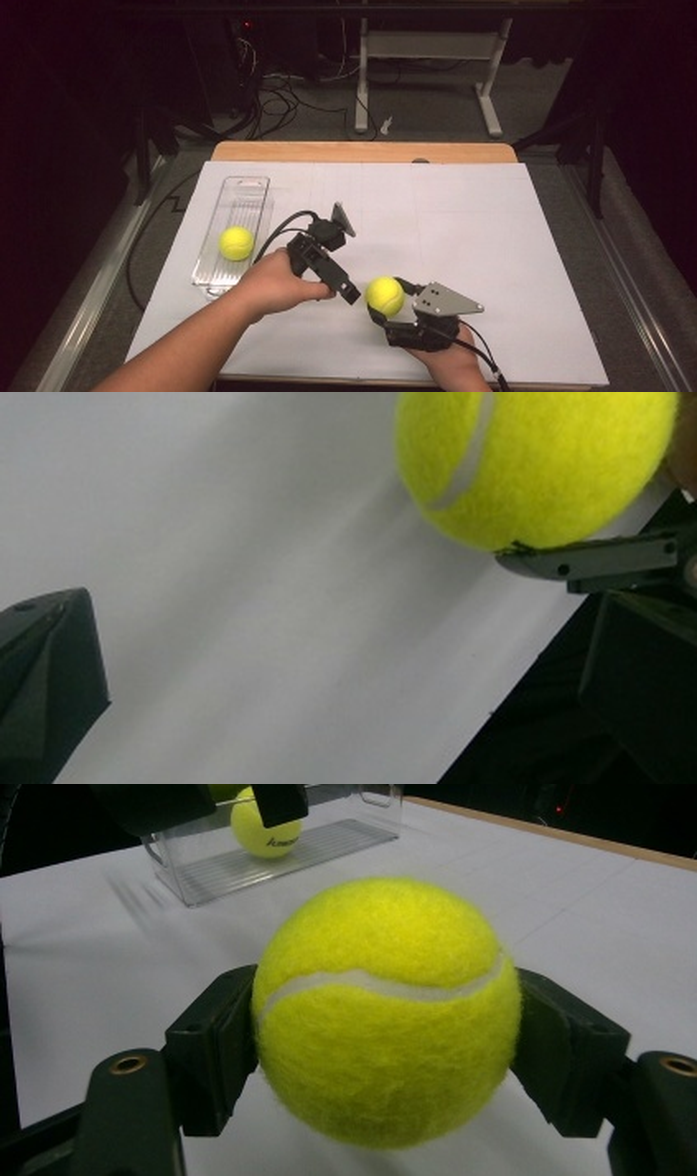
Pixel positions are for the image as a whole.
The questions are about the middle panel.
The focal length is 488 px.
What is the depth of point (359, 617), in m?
0.20
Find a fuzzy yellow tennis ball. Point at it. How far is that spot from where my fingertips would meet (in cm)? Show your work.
Where the fingertips would meet: at (344, 615), depth: about 10.8 cm
Fuzzy yellow tennis ball: at (532, 453), depth: about 11.1 cm
Forward = object depth - fingertip depth = 11.1 - 10.8 = 0.3 cm
Right of the fingertips: about 4.3 cm
Down from the fingertips: about -3.7 cm
Distance = sqrt(forward^2 + right^2 + down^2) = sqrt(0.3^2 + 4.3^2 + (-3.7)^2) = 5.7 cm
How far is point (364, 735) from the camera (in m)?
0.21
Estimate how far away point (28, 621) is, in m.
0.07
